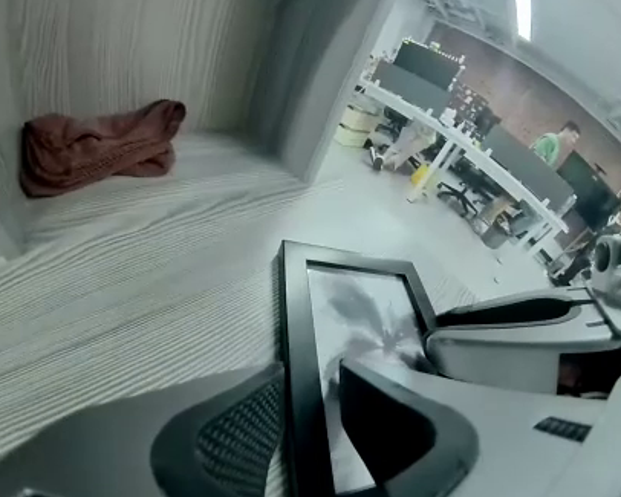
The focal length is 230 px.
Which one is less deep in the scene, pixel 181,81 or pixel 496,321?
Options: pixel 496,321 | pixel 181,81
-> pixel 496,321
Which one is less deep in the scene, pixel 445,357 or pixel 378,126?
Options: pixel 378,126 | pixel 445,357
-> pixel 445,357
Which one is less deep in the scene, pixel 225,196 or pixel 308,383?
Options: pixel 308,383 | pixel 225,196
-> pixel 308,383
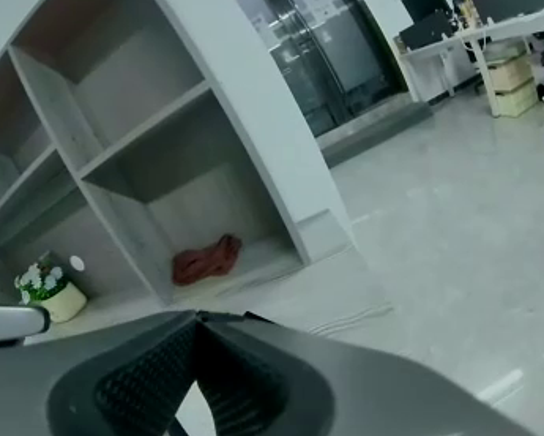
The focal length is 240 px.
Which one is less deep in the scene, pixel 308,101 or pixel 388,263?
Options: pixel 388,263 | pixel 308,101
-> pixel 388,263
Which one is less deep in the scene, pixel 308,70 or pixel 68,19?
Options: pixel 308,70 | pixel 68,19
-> pixel 68,19
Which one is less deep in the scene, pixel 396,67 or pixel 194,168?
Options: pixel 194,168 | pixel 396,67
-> pixel 194,168
